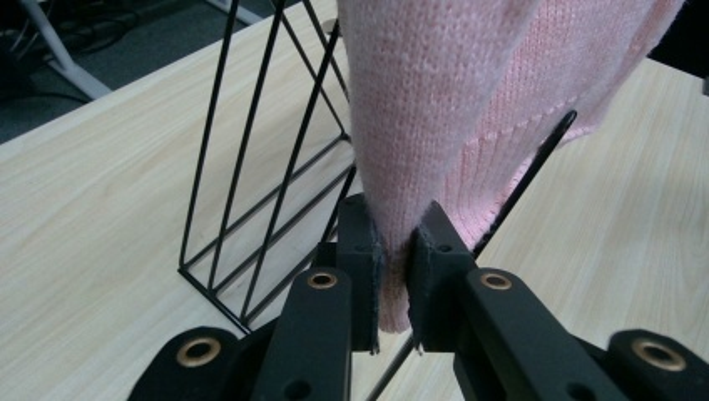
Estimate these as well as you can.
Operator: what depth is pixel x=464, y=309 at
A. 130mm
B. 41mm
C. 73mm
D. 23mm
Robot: C.
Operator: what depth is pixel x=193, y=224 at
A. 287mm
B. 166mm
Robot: A.
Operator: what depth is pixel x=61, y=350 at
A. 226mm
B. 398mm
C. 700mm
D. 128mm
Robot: A.
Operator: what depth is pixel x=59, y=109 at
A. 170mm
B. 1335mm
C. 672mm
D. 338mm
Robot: B.
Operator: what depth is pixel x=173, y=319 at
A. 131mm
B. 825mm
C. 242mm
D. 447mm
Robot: C.
